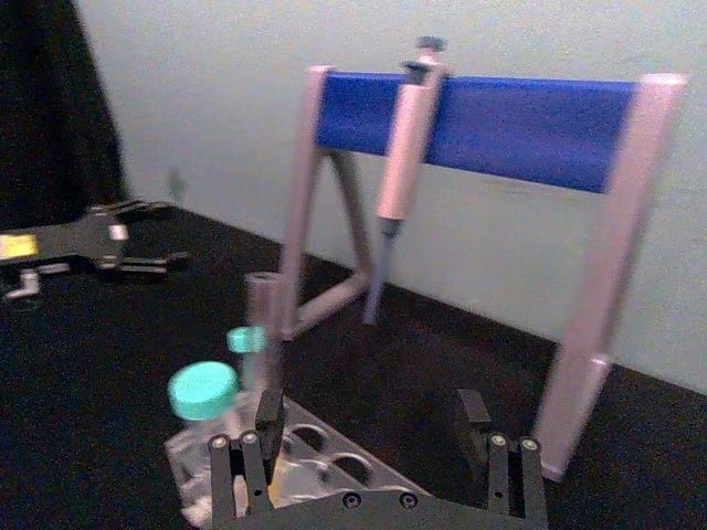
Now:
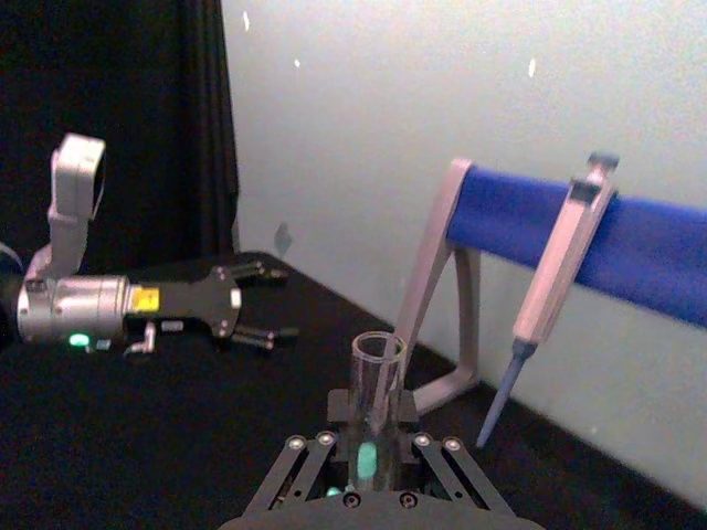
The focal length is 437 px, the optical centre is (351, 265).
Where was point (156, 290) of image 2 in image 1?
[29, 236]
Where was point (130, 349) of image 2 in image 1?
[8, 297]
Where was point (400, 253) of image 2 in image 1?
[290, 176]
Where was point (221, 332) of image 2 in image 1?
[108, 265]
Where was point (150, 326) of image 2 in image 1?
[29, 271]
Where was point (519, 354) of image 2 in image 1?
[385, 231]
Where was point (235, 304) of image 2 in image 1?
[119, 237]
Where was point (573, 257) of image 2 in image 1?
[417, 137]
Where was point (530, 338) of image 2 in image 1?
[392, 215]
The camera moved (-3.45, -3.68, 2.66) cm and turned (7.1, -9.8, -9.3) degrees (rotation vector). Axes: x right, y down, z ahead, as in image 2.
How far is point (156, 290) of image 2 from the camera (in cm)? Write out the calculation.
In image 1: (29, 236)
Lens distortion: small
Without the rotation = (29, 236) rotated by (-7.1, 9.8, 9.3) degrees = (137, 250)
Parallax in y = 250 − 290 = -40 px
Pixels from centre = 250 − 265 = -15 px
Depth = (focal length × move down − pixels from centre × move ahead) / parallax = (437 × (-3.68) − (-15) × 2.66) / (-40) = (-1608.16 − (-39.9)) / (-40) = -1568.26 / (-40) = 39.2 cm
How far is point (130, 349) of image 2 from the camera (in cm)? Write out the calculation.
In image 1: (8, 297)
Lens distortion: small
Without the rotation = (8, 297) rotated by (-7.1, 9.8, 9.3) degrees = (108, 301)
Parallax in y = 301 − 349 = -48 px
Pixels from centre = 301 − 265 = 36 px
Depth = (focal length × move down − pixels from centre × move ahead) / parallax = (437 × (-3.68) − 36 × 2.66) / (-48) = (-1608.16 − 95.76) / (-48) = -1703.92 / (-48) = 35.5 cm
